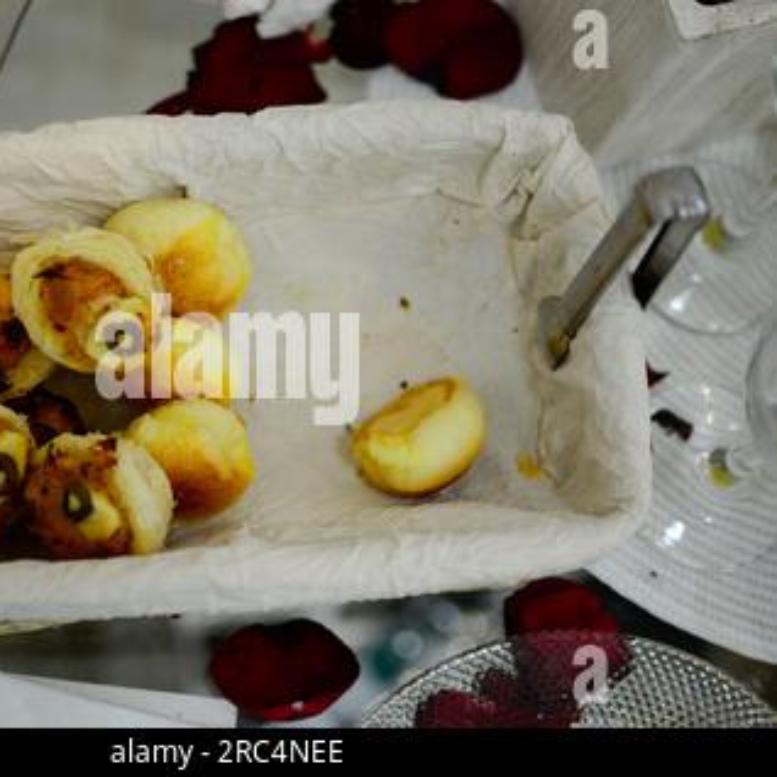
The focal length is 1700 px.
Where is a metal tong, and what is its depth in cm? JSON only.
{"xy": [638, 221], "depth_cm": 54.3}
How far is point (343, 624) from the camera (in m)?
0.647
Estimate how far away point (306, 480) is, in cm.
64.6
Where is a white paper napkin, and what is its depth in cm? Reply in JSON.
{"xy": [64, 702], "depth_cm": 62.1}
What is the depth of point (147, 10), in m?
0.735
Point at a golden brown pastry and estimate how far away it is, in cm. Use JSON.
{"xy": [189, 252], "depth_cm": 62.3}
